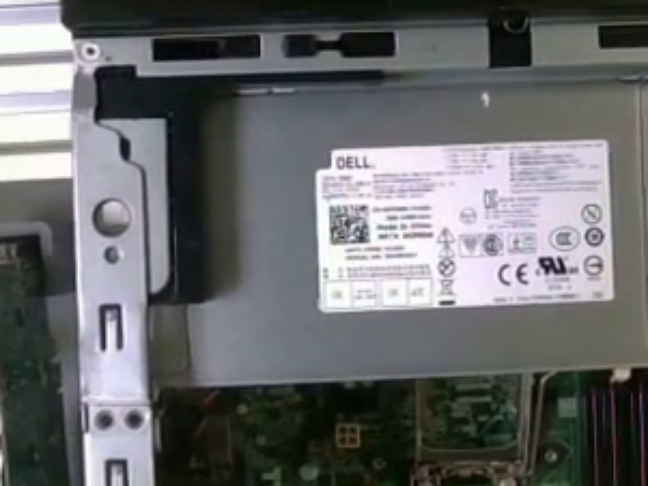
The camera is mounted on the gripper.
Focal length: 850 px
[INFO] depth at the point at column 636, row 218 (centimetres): 22.9
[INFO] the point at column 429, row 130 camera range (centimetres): 22.6
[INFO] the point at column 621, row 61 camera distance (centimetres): 22.0
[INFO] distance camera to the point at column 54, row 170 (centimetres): 37.2
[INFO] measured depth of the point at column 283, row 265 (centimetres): 22.2
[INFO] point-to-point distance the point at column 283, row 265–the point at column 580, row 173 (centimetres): 8.2
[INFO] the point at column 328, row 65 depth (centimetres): 21.4
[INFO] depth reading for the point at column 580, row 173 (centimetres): 22.8
